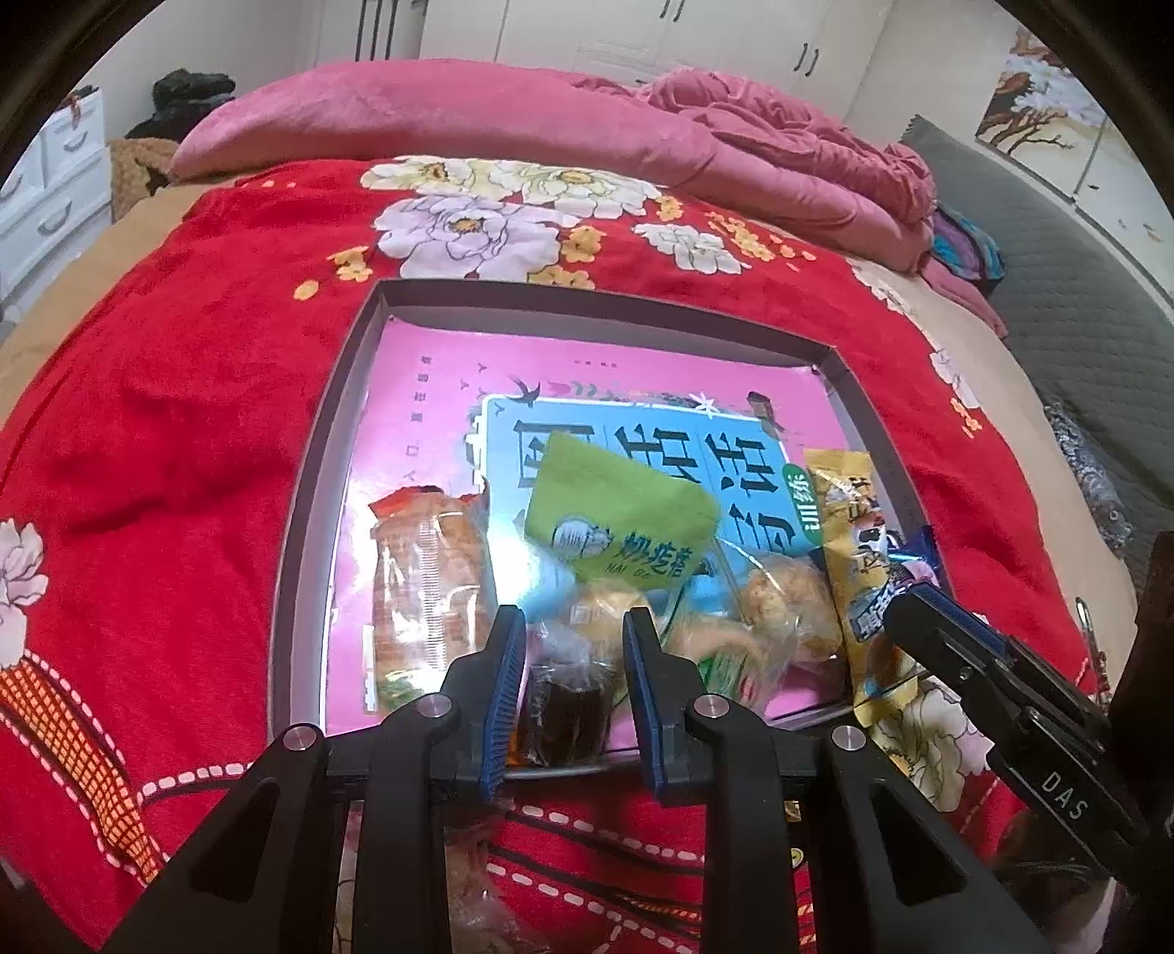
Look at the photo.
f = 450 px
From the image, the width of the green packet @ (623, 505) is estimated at 1.5 inches.
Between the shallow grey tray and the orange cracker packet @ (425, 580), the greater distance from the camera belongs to the shallow grey tray.
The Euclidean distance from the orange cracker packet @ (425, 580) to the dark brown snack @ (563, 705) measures 2.3 inches.
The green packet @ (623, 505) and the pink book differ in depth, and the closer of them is the green packet.
